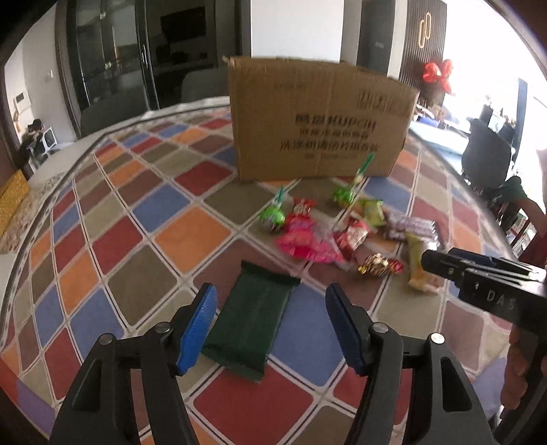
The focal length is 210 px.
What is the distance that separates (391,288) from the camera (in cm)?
17.4

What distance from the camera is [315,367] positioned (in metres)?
0.134

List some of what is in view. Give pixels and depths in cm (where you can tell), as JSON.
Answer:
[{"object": "red bow", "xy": [438, 74]}, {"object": "dark green packet", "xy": [255, 318], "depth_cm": 15.2}, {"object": "worktop", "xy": [137, 212], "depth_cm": 23.9}]

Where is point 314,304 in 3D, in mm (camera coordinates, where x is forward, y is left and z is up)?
(168, -37, -61)

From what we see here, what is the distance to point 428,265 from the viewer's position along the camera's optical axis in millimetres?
133

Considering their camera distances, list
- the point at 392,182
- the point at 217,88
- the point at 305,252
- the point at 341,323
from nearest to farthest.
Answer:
1. the point at 341,323
2. the point at 305,252
3. the point at 392,182
4. the point at 217,88

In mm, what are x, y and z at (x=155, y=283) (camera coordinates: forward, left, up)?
(177, 111, -49)

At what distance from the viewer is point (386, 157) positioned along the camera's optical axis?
253 mm

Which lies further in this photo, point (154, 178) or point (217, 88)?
point (217, 88)

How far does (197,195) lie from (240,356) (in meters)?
0.199

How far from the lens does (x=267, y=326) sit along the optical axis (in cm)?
14.8

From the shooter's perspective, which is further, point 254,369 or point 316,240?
point 316,240

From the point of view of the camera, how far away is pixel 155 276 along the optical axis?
0.182 meters

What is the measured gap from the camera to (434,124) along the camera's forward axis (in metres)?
1.657

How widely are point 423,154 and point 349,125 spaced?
1.000ft

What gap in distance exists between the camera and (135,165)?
0.321 metres

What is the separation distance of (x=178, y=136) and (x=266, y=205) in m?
0.299

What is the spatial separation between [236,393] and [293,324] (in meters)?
0.073
